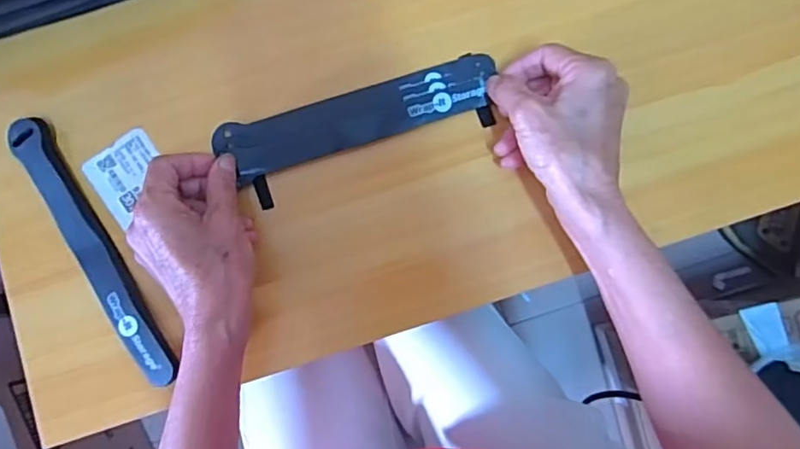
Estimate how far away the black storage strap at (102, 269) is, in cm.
38.9
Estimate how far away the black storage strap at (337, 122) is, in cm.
40.6
